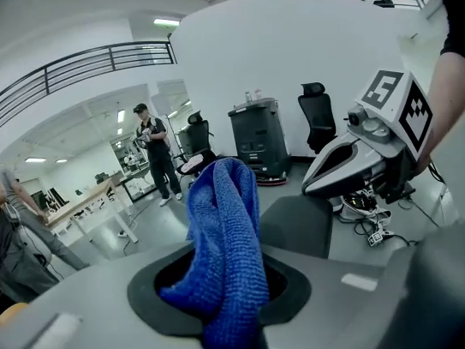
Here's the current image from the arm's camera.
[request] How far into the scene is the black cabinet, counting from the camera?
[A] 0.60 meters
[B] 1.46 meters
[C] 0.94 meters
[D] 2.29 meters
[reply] B
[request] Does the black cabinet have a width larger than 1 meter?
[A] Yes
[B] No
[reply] B
